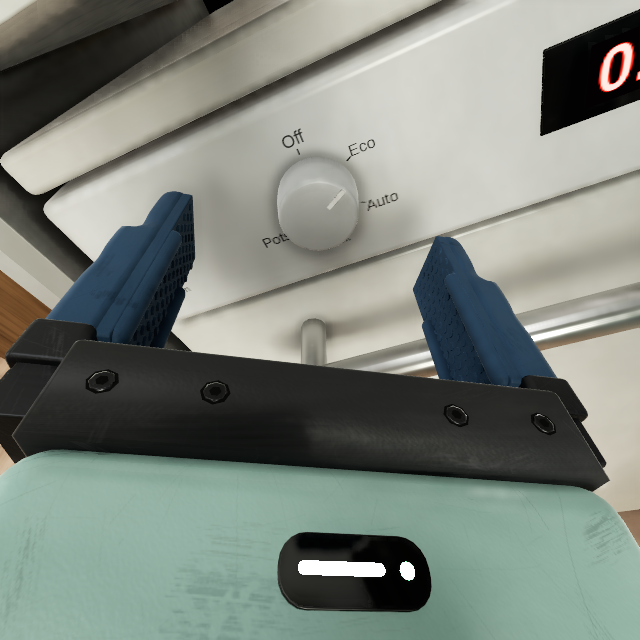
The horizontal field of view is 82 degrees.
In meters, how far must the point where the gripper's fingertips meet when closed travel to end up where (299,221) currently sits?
0.027

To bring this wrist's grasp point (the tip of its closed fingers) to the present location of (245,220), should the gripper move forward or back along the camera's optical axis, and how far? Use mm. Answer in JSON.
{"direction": "forward", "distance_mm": 44}

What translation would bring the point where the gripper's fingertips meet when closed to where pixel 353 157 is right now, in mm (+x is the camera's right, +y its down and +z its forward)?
(18, -46, 22)

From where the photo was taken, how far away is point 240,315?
0.250 meters

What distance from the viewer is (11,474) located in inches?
1.84

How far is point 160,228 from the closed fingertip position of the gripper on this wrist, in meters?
0.060

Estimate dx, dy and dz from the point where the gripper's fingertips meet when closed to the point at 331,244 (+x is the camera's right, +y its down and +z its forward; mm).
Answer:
(8, -7, 30)

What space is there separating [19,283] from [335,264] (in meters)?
1.102

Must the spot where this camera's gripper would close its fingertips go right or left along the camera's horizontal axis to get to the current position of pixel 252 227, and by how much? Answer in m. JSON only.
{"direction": "left", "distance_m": 0.034}

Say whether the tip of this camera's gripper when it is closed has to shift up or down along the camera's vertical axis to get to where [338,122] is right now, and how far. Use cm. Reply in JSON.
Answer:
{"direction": "up", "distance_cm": 5.7}

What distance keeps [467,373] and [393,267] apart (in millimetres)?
122

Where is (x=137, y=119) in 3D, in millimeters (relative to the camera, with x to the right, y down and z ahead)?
(-82, -90, 164)

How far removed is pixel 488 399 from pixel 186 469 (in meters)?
0.056

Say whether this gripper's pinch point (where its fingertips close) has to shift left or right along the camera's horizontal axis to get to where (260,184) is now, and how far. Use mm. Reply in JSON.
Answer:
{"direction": "left", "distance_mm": 27}

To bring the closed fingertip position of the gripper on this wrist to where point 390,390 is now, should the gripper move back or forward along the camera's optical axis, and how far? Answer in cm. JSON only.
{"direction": "back", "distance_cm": 8.2}

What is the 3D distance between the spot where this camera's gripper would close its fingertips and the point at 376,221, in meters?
0.061

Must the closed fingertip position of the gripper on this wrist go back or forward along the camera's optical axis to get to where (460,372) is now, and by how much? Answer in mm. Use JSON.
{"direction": "back", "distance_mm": 34}

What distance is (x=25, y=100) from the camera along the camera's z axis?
0.692ft

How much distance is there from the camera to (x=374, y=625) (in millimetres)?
41

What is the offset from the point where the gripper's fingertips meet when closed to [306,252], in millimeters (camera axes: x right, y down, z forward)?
(-5, -9, 60)
